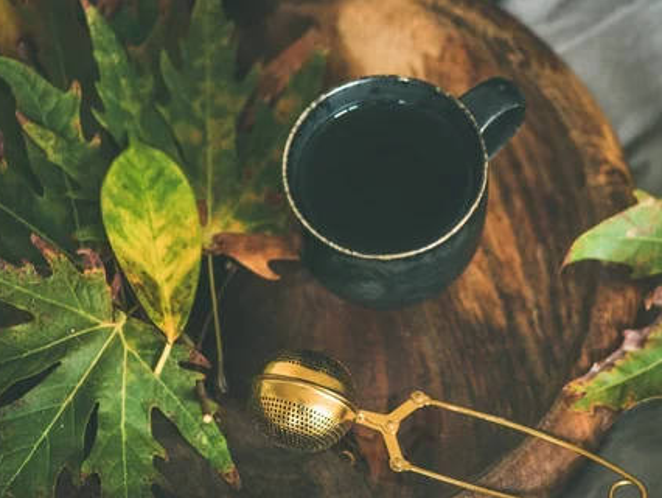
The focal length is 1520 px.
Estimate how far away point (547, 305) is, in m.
0.652
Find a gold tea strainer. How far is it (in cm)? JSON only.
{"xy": [330, 413], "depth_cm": 59.4}
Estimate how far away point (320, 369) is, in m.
0.600
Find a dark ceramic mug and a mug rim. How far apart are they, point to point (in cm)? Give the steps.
Dark ceramic mug: pixel (395, 182), depth ~ 60.3 cm
Mug rim: pixel (404, 252), depth ~ 56.8 cm
Offset in the image plane ~ 2.8 cm
Depth offset = 60.3 - 56.8 = 3.5 cm
Straight-line distance = sqrt(offset in the image plane**2 + depth offset**2) = sqrt(2.8**2 + 3.5**2) = 4.5 cm
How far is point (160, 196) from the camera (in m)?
0.599
